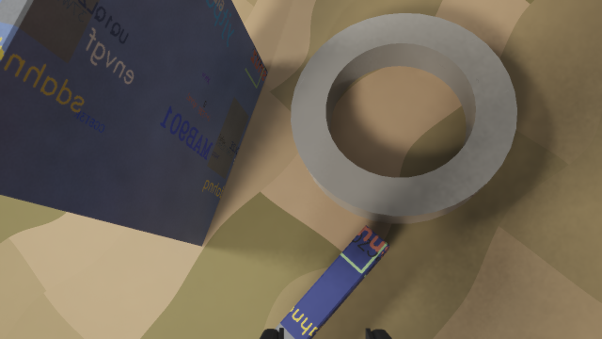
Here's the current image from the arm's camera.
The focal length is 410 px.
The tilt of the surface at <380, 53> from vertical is 0°.
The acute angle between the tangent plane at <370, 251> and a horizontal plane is 0°.
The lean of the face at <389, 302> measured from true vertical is 90°.
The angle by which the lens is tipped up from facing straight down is 19°.
